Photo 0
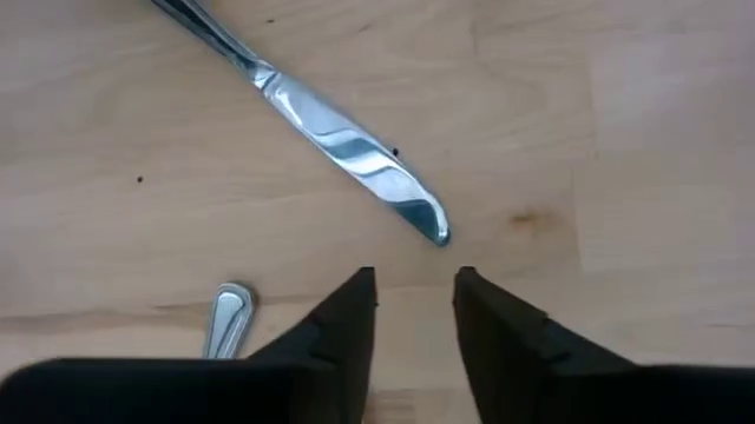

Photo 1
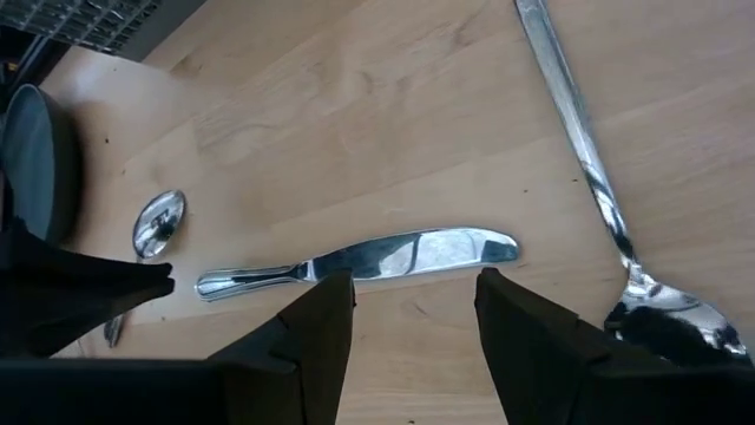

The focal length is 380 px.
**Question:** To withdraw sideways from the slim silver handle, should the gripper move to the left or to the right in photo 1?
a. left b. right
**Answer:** a

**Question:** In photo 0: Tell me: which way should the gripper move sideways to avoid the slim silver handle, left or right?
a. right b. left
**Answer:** a

